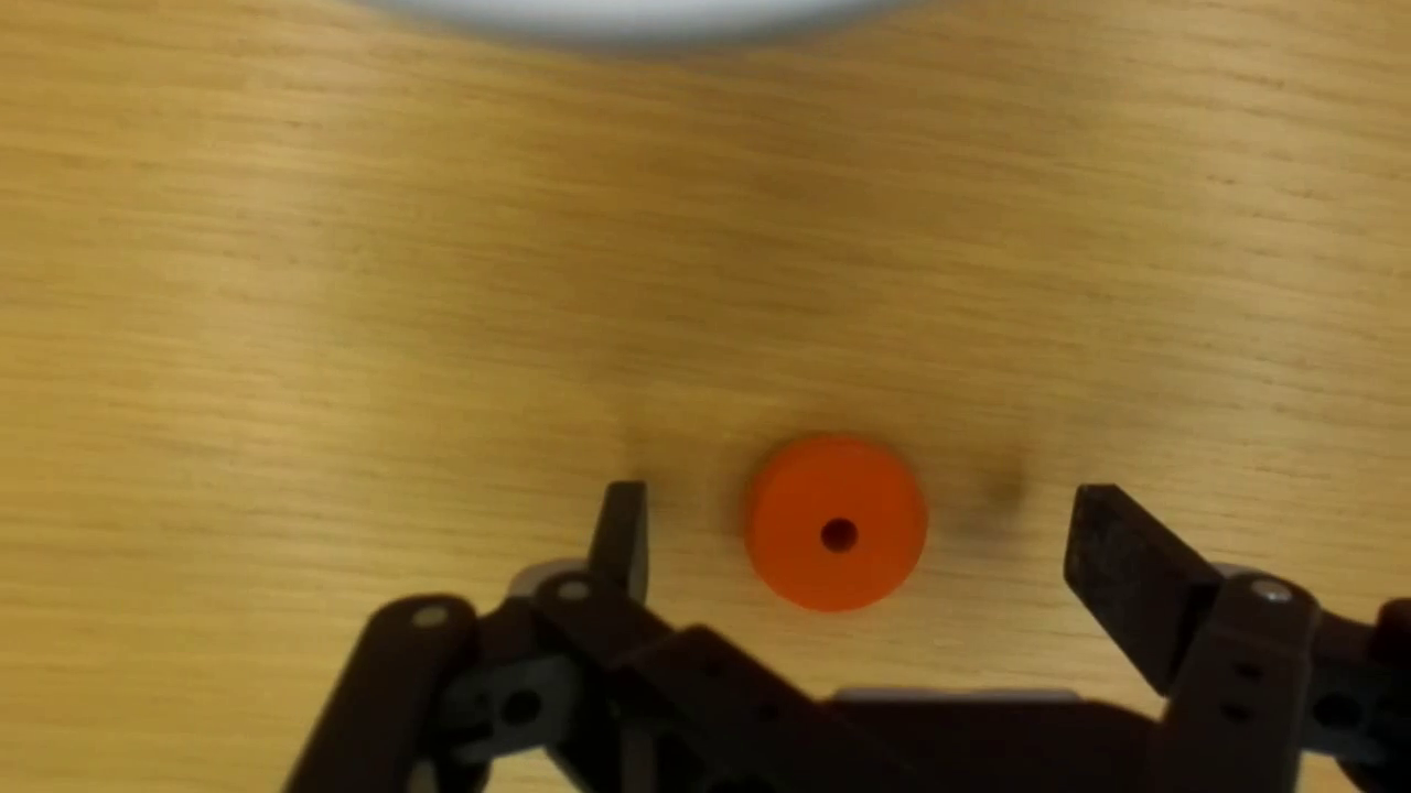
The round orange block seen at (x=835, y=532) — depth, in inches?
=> The round orange block seen at (x=835, y=532) sits about 6.5 in away.
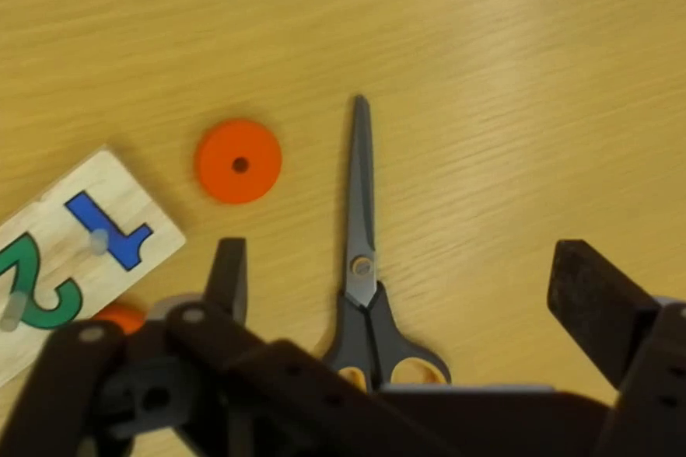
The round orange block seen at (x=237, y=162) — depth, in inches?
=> The round orange block seen at (x=237, y=162) sits about 9.7 in away.
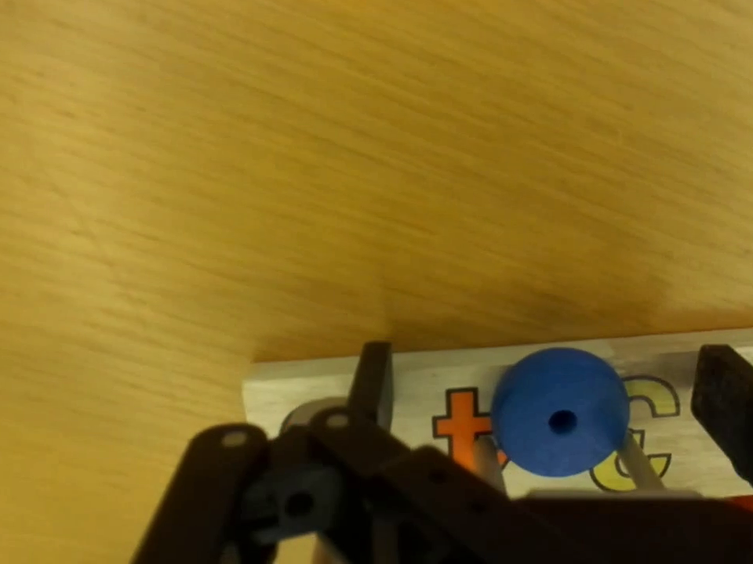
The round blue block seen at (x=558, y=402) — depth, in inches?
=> The round blue block seen at (x=558, y=402) sits about 6.2 in away.
